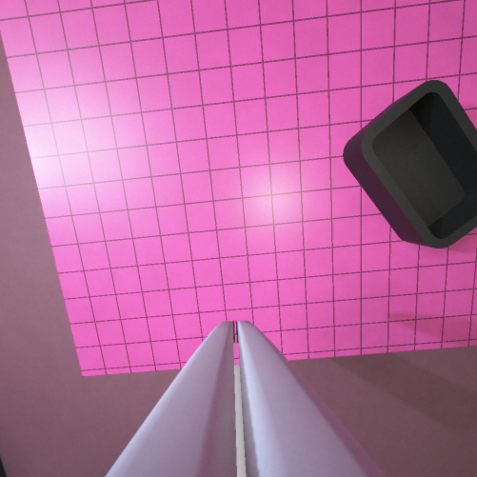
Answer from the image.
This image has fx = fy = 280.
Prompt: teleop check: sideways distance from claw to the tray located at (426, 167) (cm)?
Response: 15.8 cm right to line up with the tray located at (426, 167).

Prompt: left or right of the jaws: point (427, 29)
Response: Right, that's it.

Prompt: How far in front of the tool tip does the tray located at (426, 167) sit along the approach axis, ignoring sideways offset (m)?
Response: About 0.098 m.

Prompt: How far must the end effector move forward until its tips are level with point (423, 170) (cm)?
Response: Point (423, 170) is 9.8 cm ahead.

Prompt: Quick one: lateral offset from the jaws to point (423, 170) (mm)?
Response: Just about 156 mm right.

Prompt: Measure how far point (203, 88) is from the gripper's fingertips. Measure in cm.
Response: About 18.9 cm from point (203, 88).

